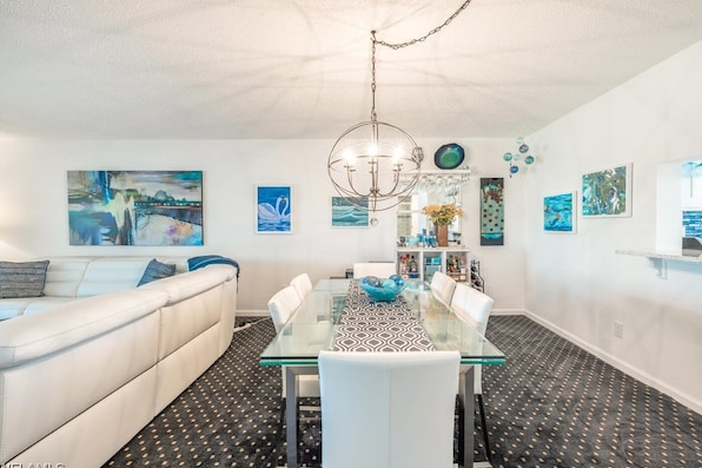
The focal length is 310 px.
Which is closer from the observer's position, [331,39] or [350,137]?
[331,39]

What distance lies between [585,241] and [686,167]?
1.03 m

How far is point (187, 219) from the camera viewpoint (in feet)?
14.3

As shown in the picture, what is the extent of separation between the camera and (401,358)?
101cm

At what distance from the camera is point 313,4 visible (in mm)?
1685

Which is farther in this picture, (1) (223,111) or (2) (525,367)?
(1) (223,111)

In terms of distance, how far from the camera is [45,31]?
198 cm

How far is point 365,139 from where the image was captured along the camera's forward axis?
13.9 ft

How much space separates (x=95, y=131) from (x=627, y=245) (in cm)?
597

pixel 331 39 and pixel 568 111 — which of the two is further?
pixel 568 111

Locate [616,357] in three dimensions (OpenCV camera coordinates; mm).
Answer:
(2353, 1092, 2635)

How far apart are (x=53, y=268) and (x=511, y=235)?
5792 millimetres

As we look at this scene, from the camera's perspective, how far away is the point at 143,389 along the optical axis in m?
1.89

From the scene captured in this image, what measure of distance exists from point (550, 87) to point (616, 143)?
76 cm

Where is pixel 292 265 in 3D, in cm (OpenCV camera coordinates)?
(-81, 45, 437)

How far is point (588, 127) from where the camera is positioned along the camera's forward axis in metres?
2.97

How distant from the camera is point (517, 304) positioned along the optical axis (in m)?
4.22

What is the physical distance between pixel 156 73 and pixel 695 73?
3944mm

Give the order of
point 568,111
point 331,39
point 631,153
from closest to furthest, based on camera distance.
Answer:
1. point 331,39
2. point 631,153
3. point 568,111

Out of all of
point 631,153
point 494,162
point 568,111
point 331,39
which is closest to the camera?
point 331,39

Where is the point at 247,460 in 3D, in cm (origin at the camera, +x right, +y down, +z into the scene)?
(-56, 123, 169)

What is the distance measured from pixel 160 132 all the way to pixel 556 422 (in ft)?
16.4

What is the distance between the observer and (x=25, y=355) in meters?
1.21
